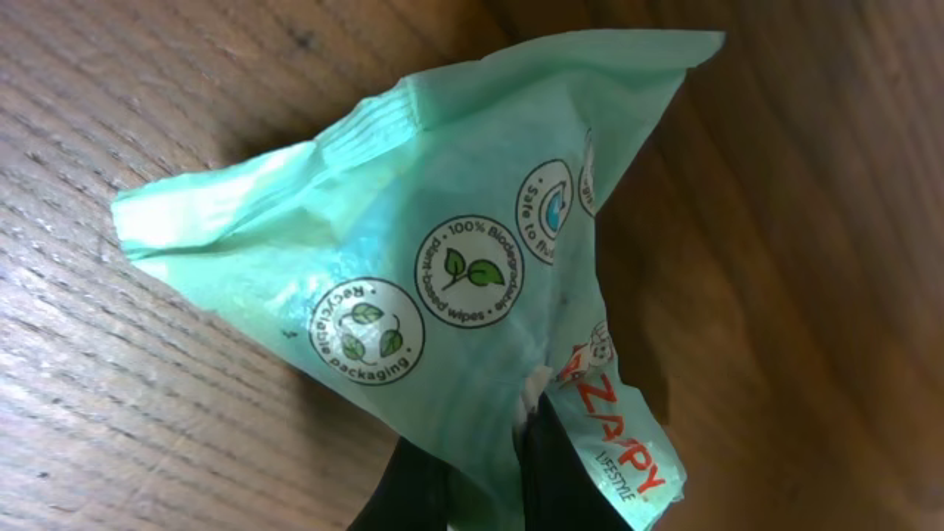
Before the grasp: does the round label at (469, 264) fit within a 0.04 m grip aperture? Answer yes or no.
Yes
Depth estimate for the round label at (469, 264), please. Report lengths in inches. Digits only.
2.9
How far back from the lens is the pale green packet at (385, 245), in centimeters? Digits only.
7.2
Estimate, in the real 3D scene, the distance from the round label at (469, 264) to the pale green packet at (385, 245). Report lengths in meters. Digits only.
0.013
